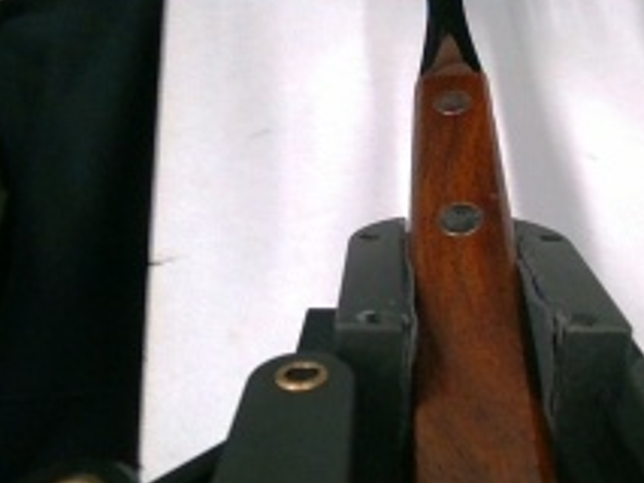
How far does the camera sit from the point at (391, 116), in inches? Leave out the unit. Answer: 7.3
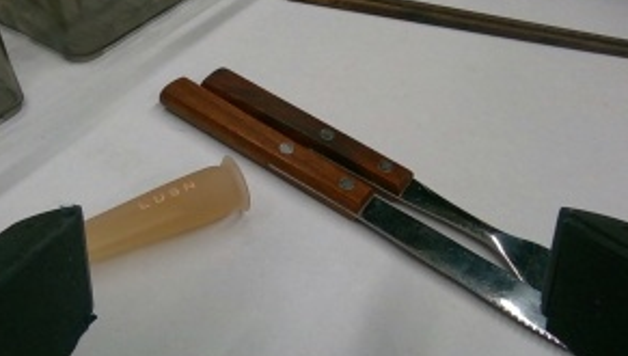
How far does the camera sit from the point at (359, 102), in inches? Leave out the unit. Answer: 8.8
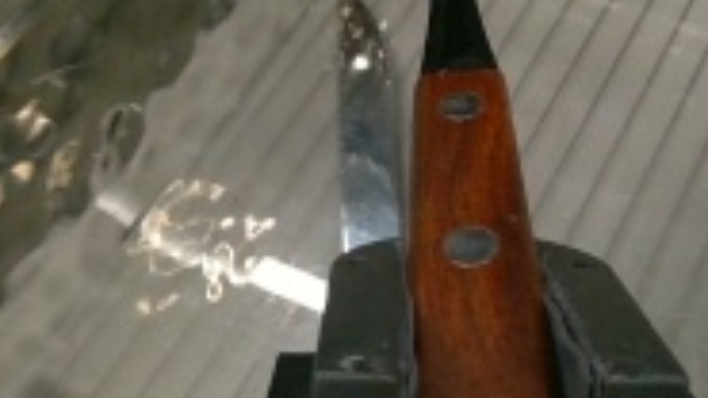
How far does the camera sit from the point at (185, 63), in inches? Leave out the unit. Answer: 8.6
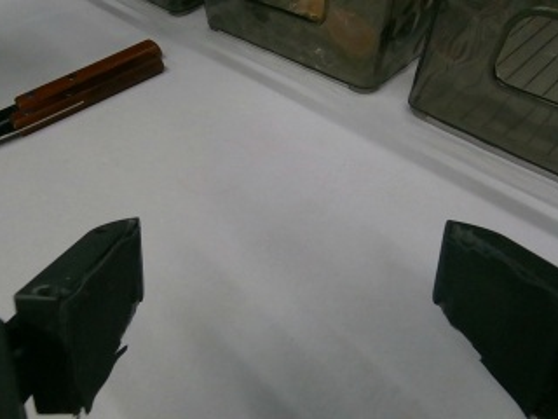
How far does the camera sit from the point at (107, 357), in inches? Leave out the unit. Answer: 2.8
